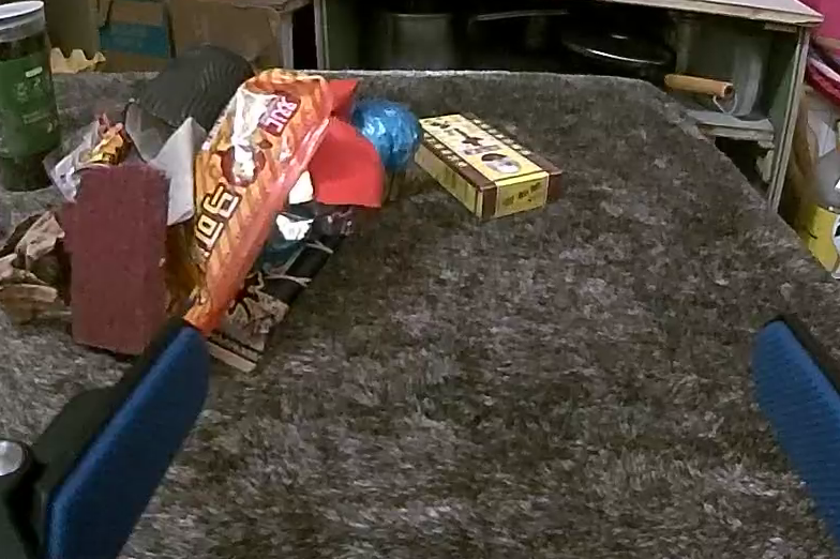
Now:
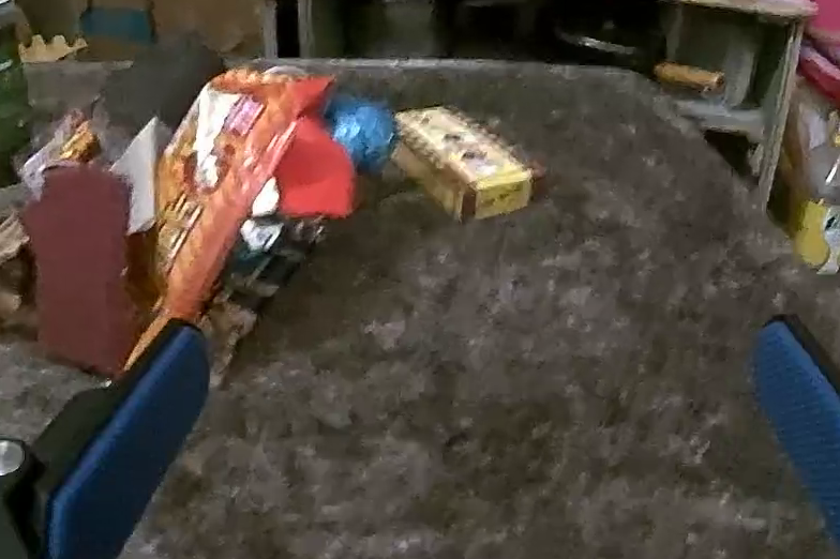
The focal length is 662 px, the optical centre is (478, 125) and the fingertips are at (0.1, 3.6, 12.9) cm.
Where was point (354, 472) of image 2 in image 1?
[384, 448]
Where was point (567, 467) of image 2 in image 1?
[588, 442]
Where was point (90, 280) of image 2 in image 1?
[126, 271]
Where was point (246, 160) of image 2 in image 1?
[282, 154]
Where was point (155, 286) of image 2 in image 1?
[192, 276]
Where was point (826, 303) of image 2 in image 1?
[832, 291]
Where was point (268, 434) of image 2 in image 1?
[302, 414]
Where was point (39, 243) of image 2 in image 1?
[74, 239]
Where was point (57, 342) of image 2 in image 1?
[91, 332]
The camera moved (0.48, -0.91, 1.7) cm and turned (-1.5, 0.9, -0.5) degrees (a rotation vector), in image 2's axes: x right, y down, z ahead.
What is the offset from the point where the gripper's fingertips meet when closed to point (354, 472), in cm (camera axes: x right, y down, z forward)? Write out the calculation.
Match in image 1: (384, 448)
Lens distortion: too large to triangulate
Estimated depth ≈ 20.6 cm
Right of the camera ≈ -4.4 cm
Down from the camera ≈ 12.2 cm
From the fingertips = (right, down, depth) - fingertips = (-4.4, 12.2, 20.6) - (0.1, 3.6, 12.9) = (-4.5, 8.6, 7.7) cm
Between the fingers? no
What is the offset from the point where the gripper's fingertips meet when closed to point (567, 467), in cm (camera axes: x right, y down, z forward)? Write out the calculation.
Match in image 1: (588, 442)
Lens distortion: too large to triangulate
Estimated depth ≈ 21.3 cm
Right of the camera ≈ 3.2 cm
Down from the camera ≈ 12.3 cm
From the fingertips = (right, down, depth) - fingertips = (3.2, 12.3, 21.3) - (0.1, 3.6, 12.9) = (3.1, 8.7, 8.4) cm
Between the fingers? no
